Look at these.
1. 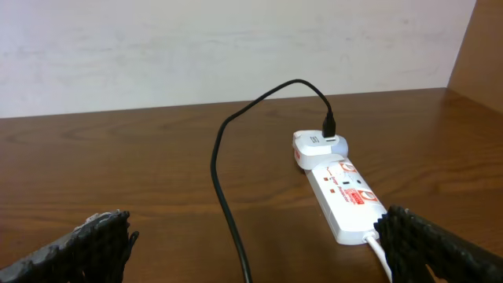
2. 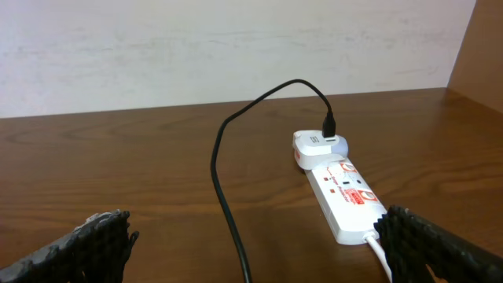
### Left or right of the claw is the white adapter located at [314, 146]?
right

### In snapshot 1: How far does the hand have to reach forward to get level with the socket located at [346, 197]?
17.2 centimetres

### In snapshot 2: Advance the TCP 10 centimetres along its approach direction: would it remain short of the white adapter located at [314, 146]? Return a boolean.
true

